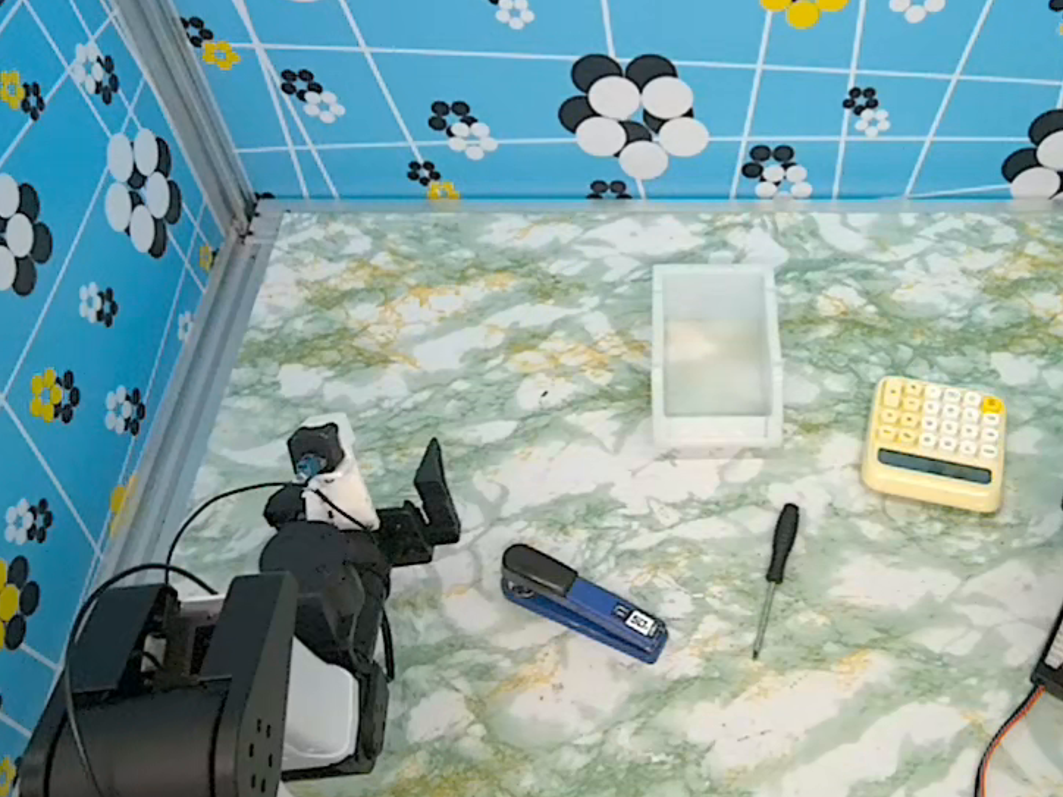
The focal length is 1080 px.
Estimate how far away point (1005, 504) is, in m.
0.987
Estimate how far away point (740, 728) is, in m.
0.866
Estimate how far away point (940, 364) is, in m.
1.088
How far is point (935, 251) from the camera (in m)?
1.190
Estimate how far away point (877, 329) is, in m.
1.121
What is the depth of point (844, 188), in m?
1.272
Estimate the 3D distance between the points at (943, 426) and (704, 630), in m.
0.295
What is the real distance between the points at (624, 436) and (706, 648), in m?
0.221
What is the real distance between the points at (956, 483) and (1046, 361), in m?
0.189
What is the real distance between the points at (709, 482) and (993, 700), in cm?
30.5
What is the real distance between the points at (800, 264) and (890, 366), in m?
0.158
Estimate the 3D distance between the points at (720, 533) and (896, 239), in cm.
41.1
